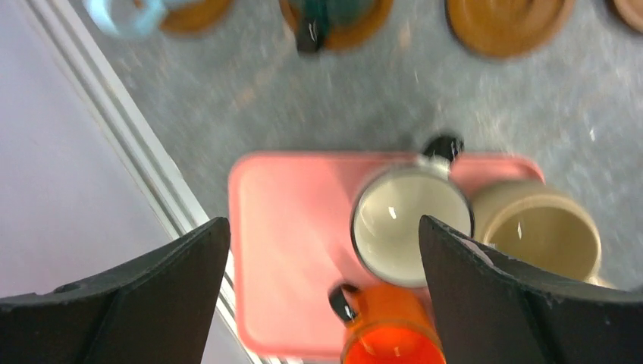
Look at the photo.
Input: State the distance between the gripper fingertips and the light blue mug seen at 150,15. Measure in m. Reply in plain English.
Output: The gap from the gripper tips to the light blue mug seen at 150,15 is around 0.255m.
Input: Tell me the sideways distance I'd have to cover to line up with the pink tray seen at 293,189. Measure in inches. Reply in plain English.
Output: The TCP must translate sideways to align with the pink tray seen at 293,189, by 1.2in to the left.
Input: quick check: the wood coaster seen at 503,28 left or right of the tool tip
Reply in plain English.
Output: The wood coaster seen at 503,28 lies to the gripper's right.
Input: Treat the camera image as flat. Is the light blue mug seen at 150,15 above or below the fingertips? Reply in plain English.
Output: In the camera image, the light blue mug seen at 150,15 is above the fingertips.
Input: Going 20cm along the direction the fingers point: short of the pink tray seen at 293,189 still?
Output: No.
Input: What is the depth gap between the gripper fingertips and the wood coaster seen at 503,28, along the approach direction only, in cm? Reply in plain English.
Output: The along-axis distance from the fingertips to the wood coaster seen at 503,28 works out to 21.4cm.
